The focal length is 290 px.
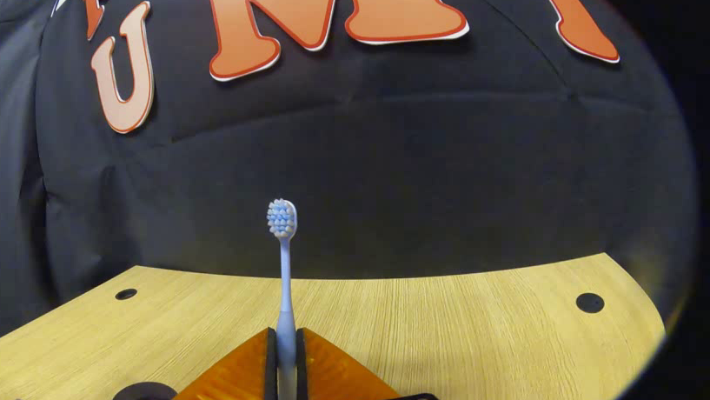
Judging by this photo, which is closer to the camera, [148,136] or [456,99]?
[456,99]

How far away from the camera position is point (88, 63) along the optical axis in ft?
1.37

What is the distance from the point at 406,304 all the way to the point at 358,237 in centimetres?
13.5

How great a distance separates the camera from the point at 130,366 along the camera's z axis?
221 mm

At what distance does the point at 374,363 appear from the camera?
26.6 cm

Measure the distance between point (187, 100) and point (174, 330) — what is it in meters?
0.45

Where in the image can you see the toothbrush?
[283,275]

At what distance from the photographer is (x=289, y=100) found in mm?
364

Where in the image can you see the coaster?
(131, 397)

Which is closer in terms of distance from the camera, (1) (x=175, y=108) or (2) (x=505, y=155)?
(2) (x=505, y=155)

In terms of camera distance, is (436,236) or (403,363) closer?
(403,363)

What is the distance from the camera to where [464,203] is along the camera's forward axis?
1.204 feet

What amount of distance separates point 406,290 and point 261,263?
265 mm

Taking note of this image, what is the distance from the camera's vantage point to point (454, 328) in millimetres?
306

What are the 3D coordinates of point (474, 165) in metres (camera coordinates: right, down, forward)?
(0.164, -0.052, 0.346)

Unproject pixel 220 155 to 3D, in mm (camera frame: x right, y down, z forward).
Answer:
(-220, -88, 418)

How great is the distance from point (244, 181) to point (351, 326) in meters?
0.30

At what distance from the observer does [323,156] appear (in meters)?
0.39

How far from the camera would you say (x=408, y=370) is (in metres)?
0.25
